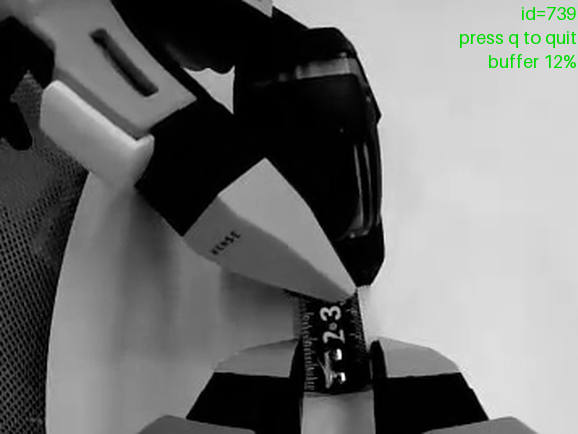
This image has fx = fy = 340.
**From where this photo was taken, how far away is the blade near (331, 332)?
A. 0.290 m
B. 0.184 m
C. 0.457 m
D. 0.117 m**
D

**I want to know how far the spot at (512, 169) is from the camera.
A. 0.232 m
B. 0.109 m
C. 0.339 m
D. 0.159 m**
D

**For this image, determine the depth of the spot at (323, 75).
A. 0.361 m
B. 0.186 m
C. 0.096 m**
C

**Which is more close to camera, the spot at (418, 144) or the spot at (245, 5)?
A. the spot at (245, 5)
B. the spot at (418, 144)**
A

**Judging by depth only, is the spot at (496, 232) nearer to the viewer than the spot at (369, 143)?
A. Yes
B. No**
B

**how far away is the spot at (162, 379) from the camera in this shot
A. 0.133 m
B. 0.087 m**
A

